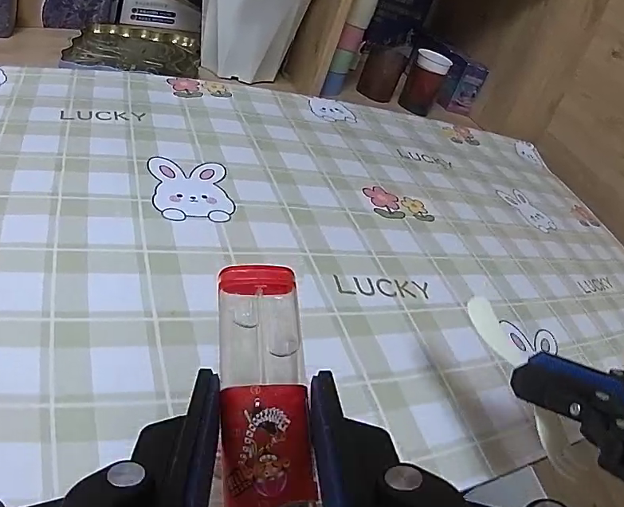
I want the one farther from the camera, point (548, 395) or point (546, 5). point (546, 5)
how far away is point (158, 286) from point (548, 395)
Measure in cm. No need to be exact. 25
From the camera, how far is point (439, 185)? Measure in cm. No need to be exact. 60
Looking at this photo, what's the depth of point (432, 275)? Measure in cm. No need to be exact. 44
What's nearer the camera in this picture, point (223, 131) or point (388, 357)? point (388, 357)
